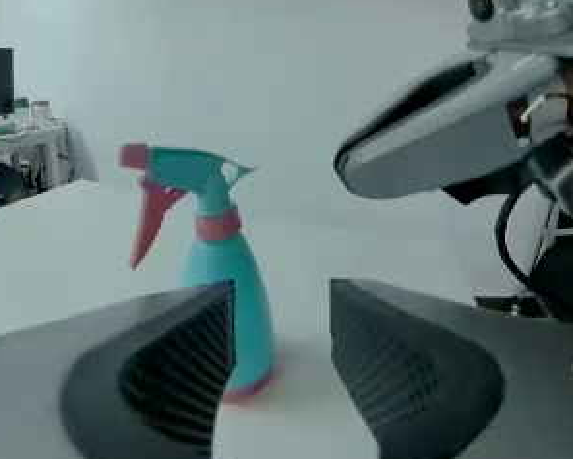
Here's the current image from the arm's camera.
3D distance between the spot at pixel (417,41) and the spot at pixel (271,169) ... 0.772m
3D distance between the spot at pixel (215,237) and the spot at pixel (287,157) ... 1.040m
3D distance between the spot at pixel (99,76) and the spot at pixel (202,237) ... 1.598m
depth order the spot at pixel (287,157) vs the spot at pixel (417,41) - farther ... the spot at pixel (287,157)
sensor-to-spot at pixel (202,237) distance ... 0.188m
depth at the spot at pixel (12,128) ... 1.103m
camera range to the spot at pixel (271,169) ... 1.223m
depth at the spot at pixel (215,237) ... 0.187m
